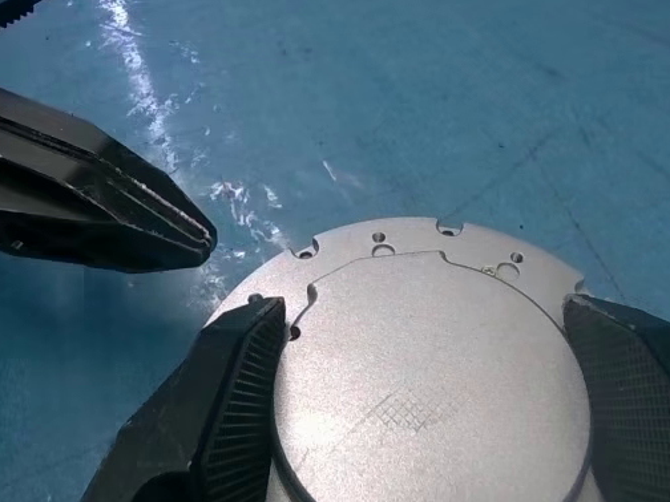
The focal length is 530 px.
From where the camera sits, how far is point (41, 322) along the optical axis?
154mm

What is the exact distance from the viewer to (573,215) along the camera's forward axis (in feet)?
0.558

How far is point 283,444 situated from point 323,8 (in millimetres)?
231

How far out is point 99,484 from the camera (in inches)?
2.45

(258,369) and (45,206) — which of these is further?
(45,206)

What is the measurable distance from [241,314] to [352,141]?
0.116 meters

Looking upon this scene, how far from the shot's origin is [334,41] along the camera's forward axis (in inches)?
9.49

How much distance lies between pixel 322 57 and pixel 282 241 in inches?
4.14

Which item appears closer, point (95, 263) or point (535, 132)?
point (95, 263)

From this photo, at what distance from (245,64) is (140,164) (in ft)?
0.401

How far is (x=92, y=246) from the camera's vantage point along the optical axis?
124 millimetres

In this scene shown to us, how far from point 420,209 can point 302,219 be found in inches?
1.56

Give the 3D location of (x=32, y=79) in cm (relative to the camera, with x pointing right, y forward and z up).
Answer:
(-12.9, 23.1, 7.4)

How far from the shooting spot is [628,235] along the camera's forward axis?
0.537 feet

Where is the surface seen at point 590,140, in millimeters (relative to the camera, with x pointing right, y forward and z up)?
(96, 192, 42)

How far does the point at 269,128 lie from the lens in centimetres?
20.5

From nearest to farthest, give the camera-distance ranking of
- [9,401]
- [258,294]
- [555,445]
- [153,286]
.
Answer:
1. [555,445]
2. [258,294]
3. [9,401]
4. [153,286]

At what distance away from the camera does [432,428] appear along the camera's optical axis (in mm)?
88

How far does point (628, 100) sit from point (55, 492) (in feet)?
0.763

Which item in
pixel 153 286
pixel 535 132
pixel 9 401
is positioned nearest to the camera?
pixel 9 401

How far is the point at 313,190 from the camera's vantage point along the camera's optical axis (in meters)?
0.183

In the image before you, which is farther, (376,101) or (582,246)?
(376,101)

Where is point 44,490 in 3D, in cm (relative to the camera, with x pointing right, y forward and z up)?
(-6.8, 12.5, -5.6)
